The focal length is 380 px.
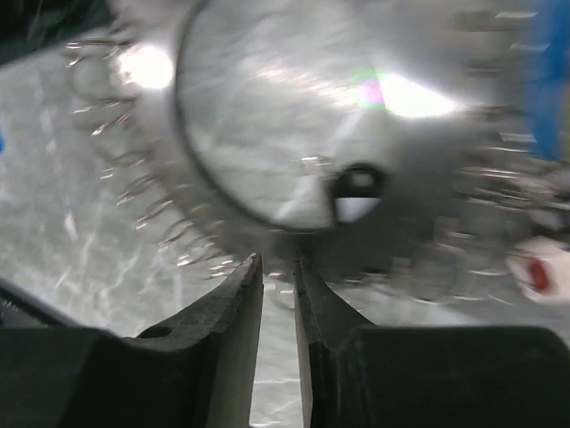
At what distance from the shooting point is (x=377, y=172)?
125 millimetres

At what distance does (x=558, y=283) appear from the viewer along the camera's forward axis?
0.117m

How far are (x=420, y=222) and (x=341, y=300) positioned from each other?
49mm

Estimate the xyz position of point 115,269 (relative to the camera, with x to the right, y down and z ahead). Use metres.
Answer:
(-0.106, 0.034, 0.236)

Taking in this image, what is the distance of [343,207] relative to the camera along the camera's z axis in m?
0.138

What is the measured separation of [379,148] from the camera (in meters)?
0.121

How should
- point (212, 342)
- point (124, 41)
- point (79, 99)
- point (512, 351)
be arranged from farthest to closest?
point (79, 99), point (124, 41), point (212, 342), point (512, 351)

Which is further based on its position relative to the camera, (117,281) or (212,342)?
(117,281)

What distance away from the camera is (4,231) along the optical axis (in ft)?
0.921

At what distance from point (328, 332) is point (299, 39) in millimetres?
86

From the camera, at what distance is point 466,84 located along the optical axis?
10.1 centimetres

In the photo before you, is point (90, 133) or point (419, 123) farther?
point (90, 133)

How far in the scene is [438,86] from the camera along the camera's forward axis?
104mm

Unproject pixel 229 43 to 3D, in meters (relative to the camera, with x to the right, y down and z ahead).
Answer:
(-0.018, -0.056, 0.125)

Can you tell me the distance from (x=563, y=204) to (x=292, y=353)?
0.469 ft

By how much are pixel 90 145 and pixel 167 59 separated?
72 millimetres

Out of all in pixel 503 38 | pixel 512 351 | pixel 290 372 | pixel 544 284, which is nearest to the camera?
pixel 512 351

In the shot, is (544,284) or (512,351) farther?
(544,284)

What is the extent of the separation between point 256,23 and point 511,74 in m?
0.075

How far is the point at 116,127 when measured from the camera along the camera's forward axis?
0.169m

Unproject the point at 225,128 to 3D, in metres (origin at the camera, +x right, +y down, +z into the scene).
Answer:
(-0.022, -0.032, 0.143)

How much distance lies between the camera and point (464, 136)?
108 mm

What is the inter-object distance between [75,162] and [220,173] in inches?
3.63
